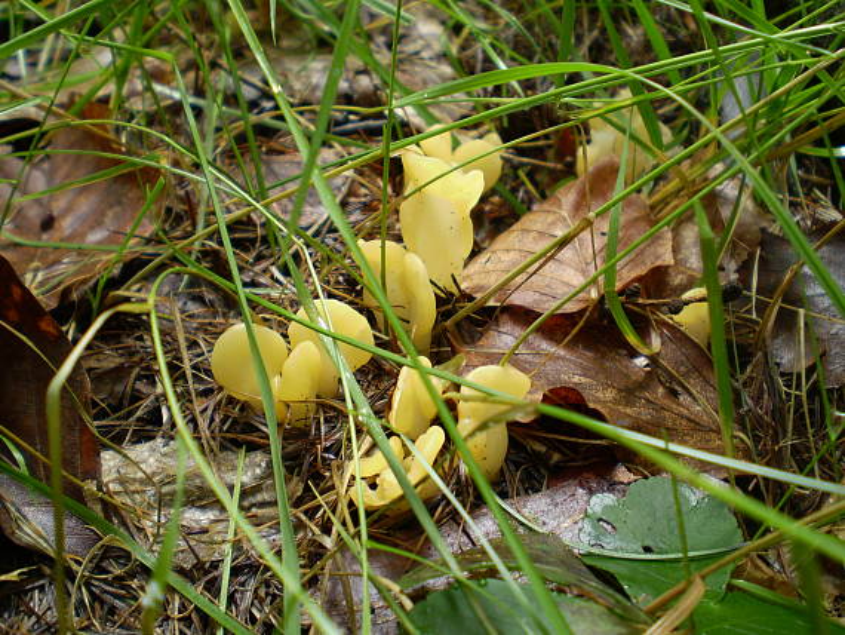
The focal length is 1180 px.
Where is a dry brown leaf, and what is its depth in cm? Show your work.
Pixel: (614, 374)
Edges: (484, 336), (715, 407)
Span in pixels = sqrt((715 - 484)^2 + (407 - 336)^2) = 242 px
Physical span ≈ 6.5 cm
Depth = focal length * physical span / span in pixels = 1180 * 6.5 / 242 = 31.7 cm
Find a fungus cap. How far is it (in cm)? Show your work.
Pixel: (484, 411)
Edges: (485, 475), (497, 365)
Span in pixels = sqrt((497 - 485)^2 + (475 - 365)^2) = 111 px
Physical span ≈ 2.7 cm
Depth = focal length * physical span / span in pixels = 1180 * 2.7 / 111 = 28.7 cm
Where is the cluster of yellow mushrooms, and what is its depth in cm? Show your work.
Pixel: (412, 300)
Edges: (306, 420), (621, 113)
Span in pixels = sqrt((621 - 306)^2 + (420 - 113)^2) = 440 px
Physical span ≈ 11.7 cm
Depth = focal length * physical span / span in pixels = 1180 * 11.7 / 440 = 31.4 cm
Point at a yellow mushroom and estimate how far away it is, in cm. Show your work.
Pixel: (403, 288)
Edges: (378, 241), (430, 343)
Span in pixels = sqrt((430 - 378)^2 + (343 - 241)^2) = 114 px
Physical span ≈ 3.1 cm
Depth = focal length * physical span / span in pixels = 1180 * 3.1 / 114 = 32.1 cm
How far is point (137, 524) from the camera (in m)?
0.302
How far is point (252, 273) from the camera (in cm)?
36.5
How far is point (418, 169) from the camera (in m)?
0.327
